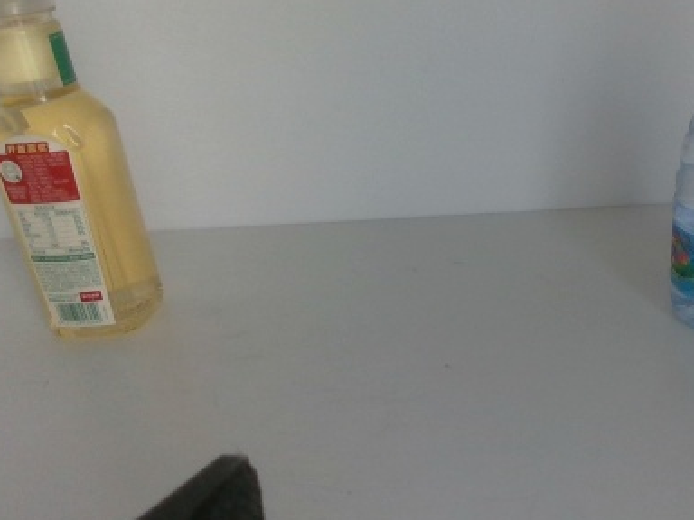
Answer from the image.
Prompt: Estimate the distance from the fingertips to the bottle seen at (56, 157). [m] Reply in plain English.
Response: It measures 0.413 meters.

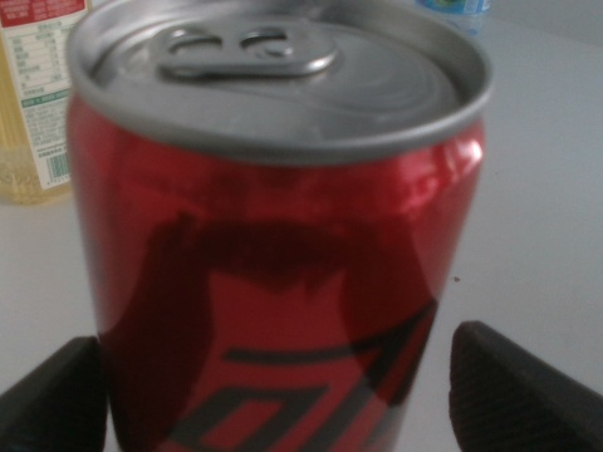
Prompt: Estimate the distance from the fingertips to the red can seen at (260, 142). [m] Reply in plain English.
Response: It measures 0.166 meters.

